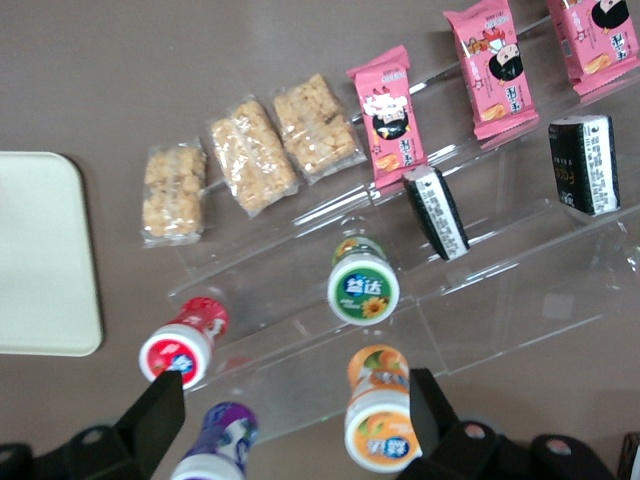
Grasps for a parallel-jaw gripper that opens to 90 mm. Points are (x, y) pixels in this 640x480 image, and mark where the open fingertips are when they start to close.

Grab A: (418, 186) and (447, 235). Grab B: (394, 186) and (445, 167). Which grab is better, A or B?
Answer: B

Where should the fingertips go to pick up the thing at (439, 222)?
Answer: [[405, 222], [461, 199]]

